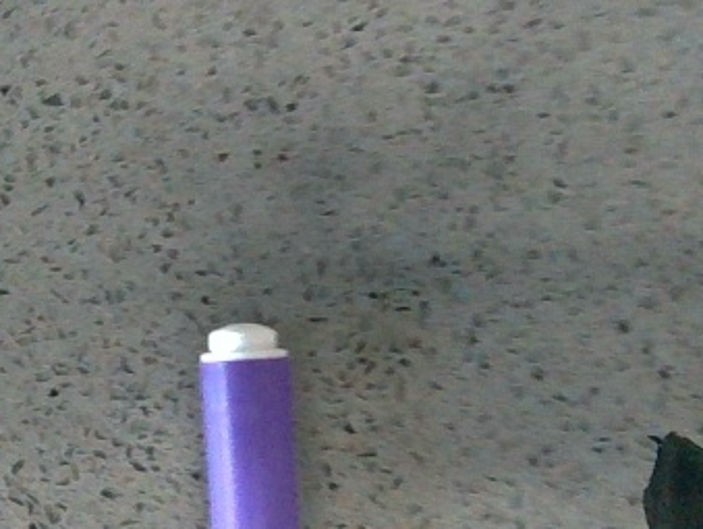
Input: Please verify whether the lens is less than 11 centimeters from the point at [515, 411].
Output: no
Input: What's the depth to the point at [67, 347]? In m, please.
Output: The point at [67, 347] sits about 0.150 meters away.
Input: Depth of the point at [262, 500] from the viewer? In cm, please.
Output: I'd estimate 13.8 centimeters.
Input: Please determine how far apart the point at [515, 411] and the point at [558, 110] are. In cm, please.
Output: The distance is about 5.5 centimeters.
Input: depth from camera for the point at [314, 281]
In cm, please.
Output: 15.3 centimeters from the camera.
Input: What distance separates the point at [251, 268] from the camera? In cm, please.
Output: That's 15.3 centimeters.
